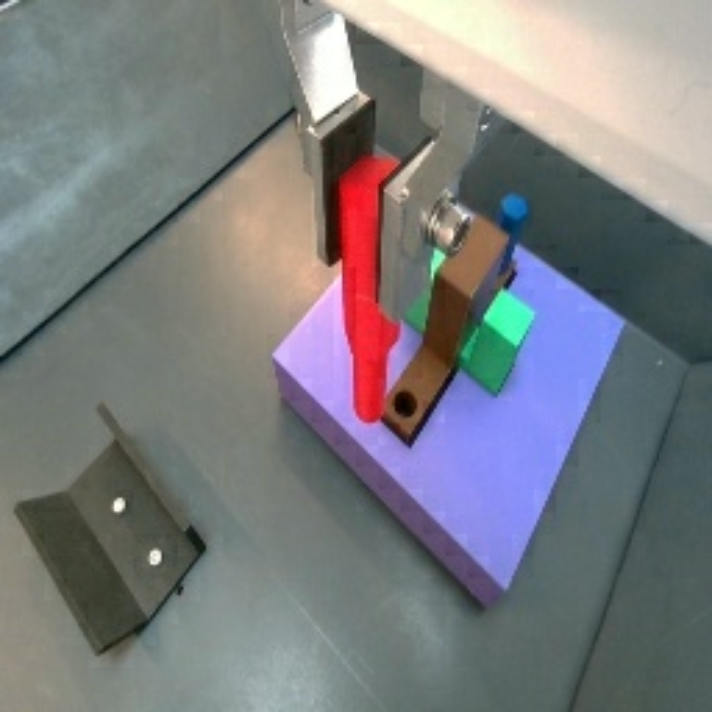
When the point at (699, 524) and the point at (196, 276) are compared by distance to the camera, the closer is the point at (699, 524).
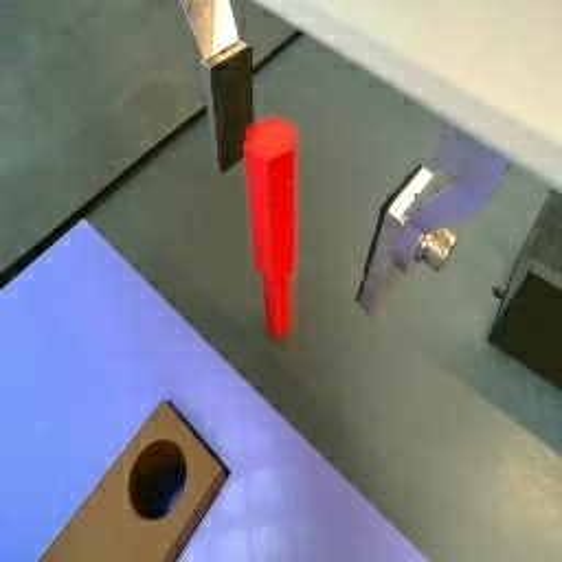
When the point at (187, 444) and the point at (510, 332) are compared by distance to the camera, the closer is the point at (187, 444).
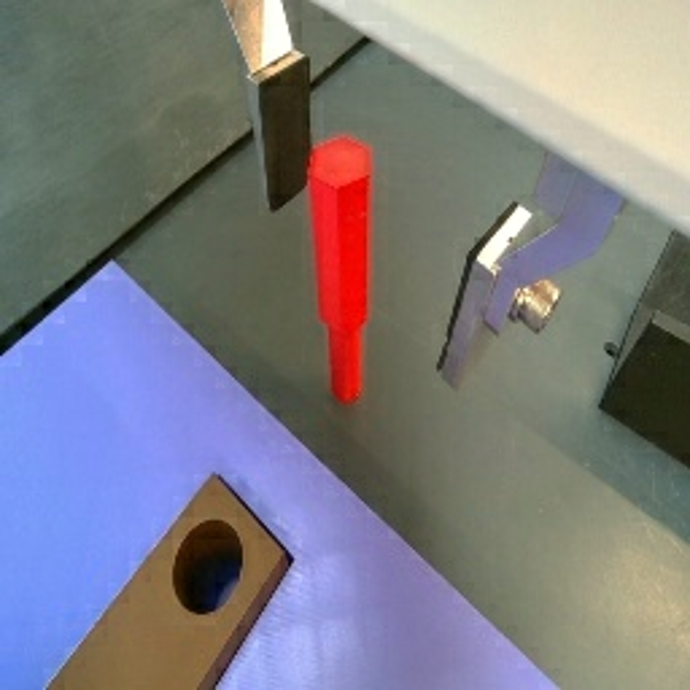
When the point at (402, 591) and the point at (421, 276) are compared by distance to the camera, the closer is the point at (402, 591).
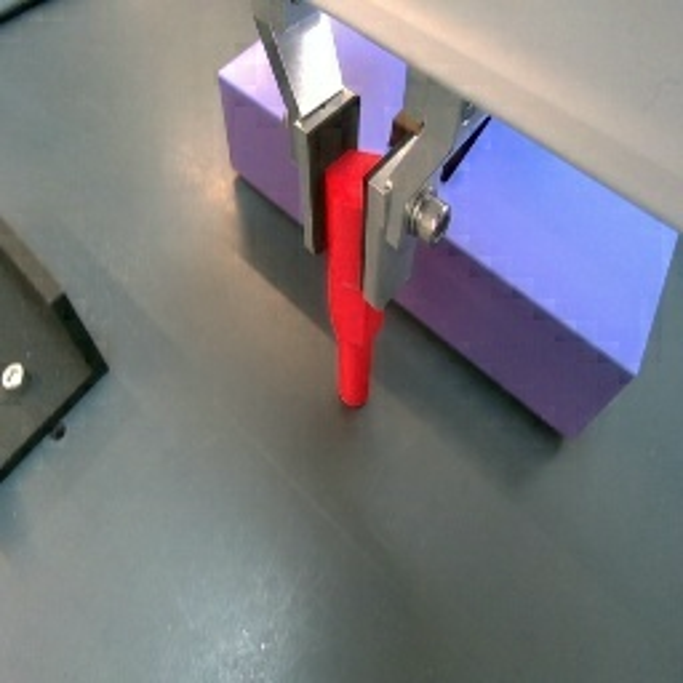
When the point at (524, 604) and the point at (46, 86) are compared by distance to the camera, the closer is the point at (524, 604).
